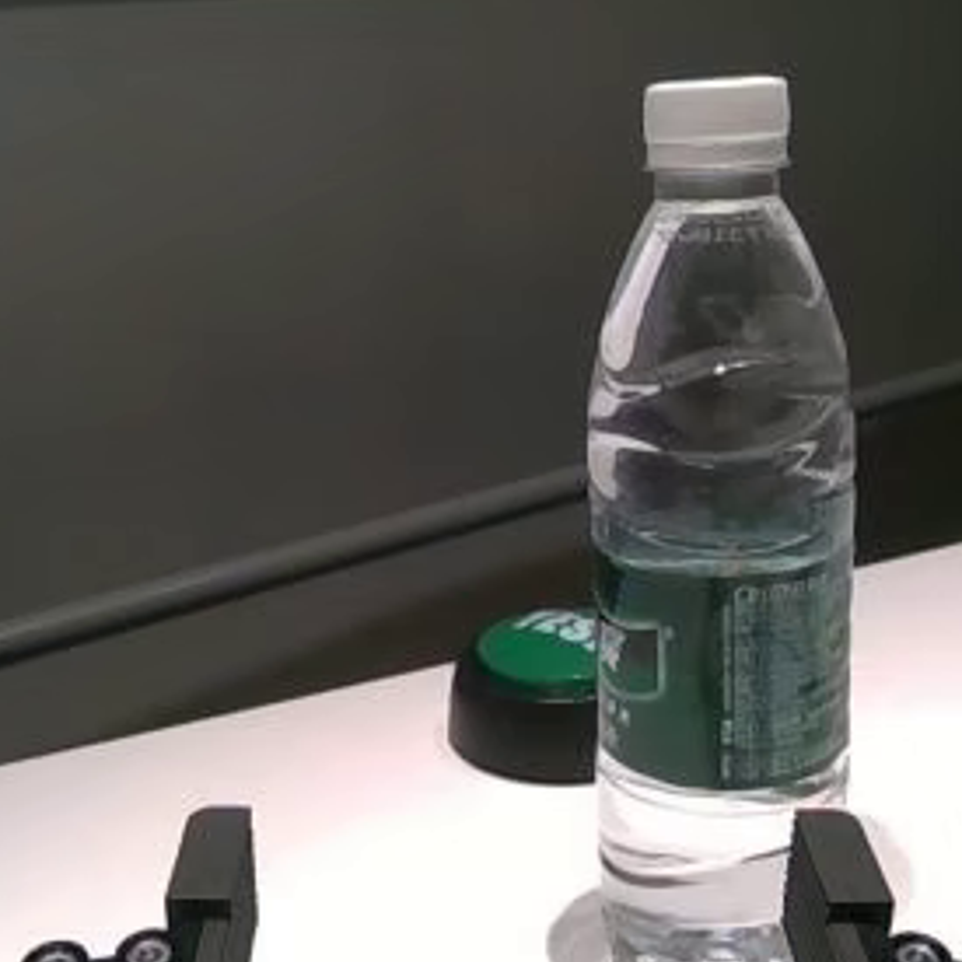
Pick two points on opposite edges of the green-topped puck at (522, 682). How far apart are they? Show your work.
Real size: about 5.7 cm
Endpoints: (522, 617), (522, 778)
Apparent size = 778 - 617 = 161 px
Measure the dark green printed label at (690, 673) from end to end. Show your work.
Real size: about 5.5 cm
Endpoints: (603, 673), (844, 673)
Apparent size = 844 - 603 = 241 px
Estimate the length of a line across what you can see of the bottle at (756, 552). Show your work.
Real size: about 5.8 cm
Endpoints: (596, 552), (851, 552)
Apparent size = 851 - 596 = 255 px
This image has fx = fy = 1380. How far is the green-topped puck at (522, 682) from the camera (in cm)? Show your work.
Distance = focal length * real size / apparent size = 1380 * 5.7 / 161 = 48.9 cm
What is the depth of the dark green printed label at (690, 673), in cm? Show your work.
Distance = focal length * real size / apparent size = 1380 * 5.5 / 241 = 31.5 cm
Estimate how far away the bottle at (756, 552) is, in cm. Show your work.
Distance = focal length * real size / apparent size = 1380 * 5.8 / 255 = 31.4 cm
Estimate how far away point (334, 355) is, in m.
1.03
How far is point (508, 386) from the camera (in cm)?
111.7
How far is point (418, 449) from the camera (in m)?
1.08
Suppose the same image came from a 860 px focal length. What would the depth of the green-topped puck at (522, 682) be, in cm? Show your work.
Distance = focal length * real size / apparent size = 860 * 5.7 / 161 = 30.4 cm
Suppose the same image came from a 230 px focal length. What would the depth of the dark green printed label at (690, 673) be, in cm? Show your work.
Distance = focal length * real size / apparent size = 230 * 5.5 / 241 = 5.2 cm
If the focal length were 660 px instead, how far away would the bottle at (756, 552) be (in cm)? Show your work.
Distance = focal length * real size / apparent size = 660 * 5.8 / 255 = 15.0 cm
